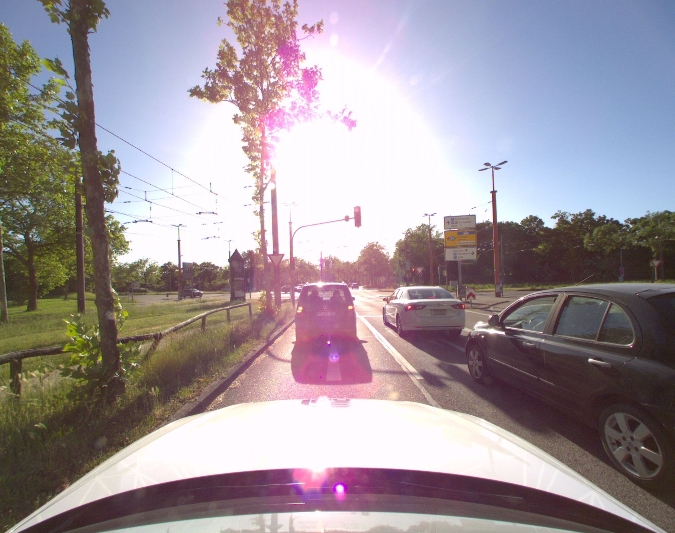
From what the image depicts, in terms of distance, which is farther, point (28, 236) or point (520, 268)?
point (520, 268)

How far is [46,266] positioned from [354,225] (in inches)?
1150

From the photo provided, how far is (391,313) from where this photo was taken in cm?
1036

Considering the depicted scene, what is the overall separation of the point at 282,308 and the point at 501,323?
10.5m

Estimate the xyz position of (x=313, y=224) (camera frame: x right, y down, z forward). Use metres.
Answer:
(-1.52, -2.40, 18.01)

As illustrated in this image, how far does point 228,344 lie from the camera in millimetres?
6393

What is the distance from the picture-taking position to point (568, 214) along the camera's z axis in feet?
216

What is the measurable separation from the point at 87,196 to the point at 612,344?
5644mm

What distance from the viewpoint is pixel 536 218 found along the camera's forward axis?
69.4 metres

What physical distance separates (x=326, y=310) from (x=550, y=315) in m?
5.34

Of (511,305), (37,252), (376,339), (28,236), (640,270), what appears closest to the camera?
(511,305)

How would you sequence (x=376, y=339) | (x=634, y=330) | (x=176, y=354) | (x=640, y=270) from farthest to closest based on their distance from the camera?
1. (x=640, y=270)
2. (x=376, y=339)
3. (x=176, y=354)
4. (x=634, y=330)

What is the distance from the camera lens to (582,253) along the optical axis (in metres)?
62.1

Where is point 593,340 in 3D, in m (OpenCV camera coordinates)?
(2.31, 0.67, 2.86)

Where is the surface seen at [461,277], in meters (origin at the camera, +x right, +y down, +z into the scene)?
(28.44, 2.61, 71.95)

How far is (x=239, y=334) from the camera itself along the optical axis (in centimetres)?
703

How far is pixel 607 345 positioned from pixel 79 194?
5.78 m

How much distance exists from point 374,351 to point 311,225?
12.1 m

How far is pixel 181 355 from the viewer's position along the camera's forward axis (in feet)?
15.9

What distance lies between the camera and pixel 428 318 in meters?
8.18

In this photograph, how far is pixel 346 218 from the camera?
17331mm

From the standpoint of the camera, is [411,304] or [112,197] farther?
[411,304]

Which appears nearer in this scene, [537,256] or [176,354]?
[176,354]
